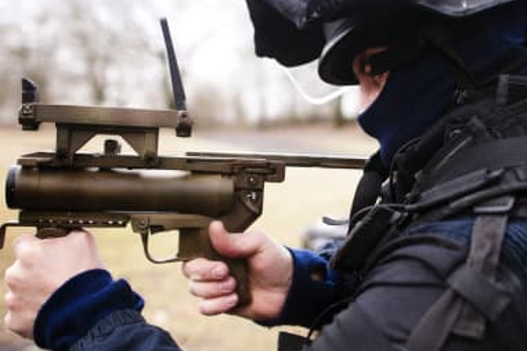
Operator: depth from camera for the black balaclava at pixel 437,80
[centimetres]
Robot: Roughly 124.3 centimeters.
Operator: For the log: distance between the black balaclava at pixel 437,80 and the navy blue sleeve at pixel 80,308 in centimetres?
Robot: Roughly 50.4 centimeters.
